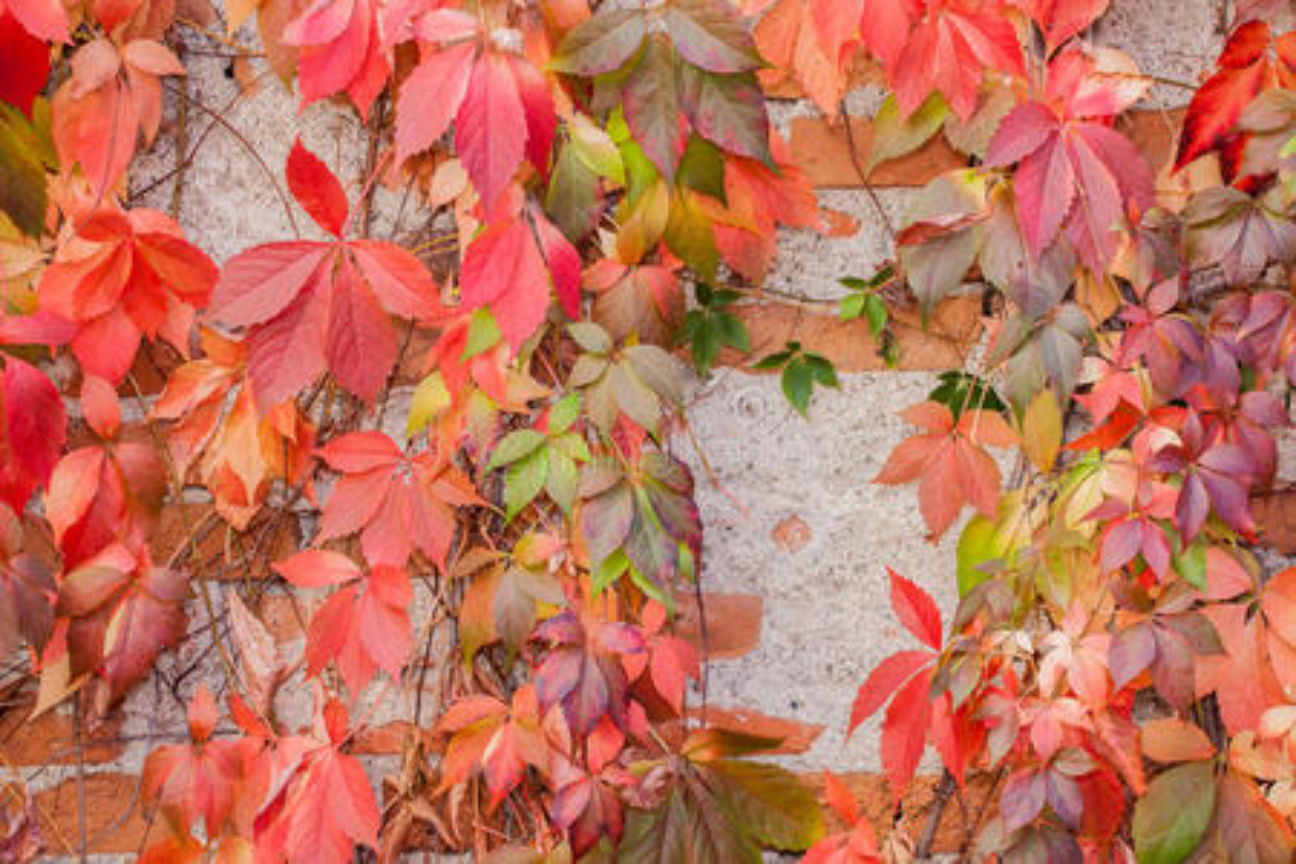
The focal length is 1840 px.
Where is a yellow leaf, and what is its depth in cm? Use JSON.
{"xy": [1044, 430], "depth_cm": 98.6}
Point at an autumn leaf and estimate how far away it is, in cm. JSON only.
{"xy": [321, 300], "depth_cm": 91.3}
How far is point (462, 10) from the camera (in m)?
0.921
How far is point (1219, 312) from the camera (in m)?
0.978
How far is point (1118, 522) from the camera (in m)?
0.965
